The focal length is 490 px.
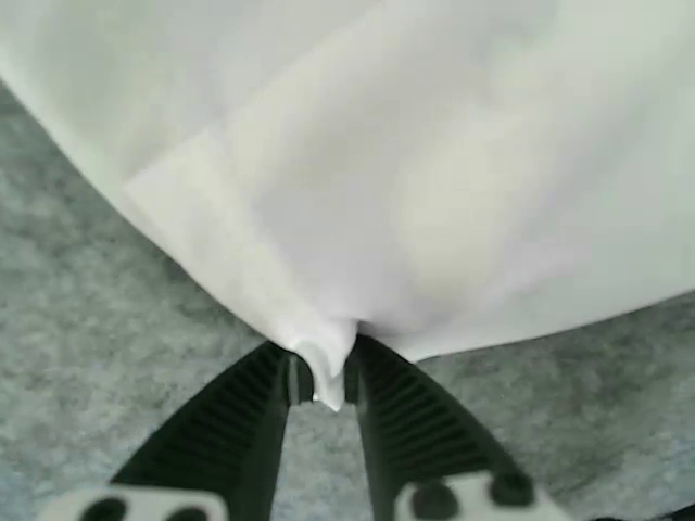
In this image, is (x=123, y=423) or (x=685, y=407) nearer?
(x=123, y=423)

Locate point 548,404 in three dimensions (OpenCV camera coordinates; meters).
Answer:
(0.058, 0.040, 0.140)

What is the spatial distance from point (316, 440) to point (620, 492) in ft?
0.453

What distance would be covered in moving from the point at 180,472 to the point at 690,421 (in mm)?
164

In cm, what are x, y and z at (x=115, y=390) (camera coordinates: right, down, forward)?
(-5.0, 2.8, 10.6)

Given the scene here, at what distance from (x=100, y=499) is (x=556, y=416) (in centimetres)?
12.2

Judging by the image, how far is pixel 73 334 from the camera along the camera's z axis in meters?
0.096

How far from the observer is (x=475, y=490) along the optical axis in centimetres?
7.6

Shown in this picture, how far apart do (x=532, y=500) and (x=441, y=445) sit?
0.019 m

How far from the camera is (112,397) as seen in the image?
10.8cm

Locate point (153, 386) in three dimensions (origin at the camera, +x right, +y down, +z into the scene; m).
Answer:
(-0.042, 0.027, 0.108)

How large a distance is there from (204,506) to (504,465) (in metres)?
0.049

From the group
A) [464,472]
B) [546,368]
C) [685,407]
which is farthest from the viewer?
[685,407]

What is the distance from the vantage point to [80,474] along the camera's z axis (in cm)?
12.4

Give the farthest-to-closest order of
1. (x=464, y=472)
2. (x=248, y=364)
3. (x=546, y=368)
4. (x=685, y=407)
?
(x=685, y=407)
(x=546, y=368)
(x=248, y=364)
(x=464, y=472)

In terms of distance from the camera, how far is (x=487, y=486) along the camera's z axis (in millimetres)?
76

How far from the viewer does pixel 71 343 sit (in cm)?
9.7

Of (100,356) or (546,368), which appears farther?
(546,368)

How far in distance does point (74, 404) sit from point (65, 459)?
2.3cm

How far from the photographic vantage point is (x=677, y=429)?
0.165m

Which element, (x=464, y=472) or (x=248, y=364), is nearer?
(x=464, y=472)

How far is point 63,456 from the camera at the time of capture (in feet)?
0.387

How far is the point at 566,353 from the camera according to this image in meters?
0.128
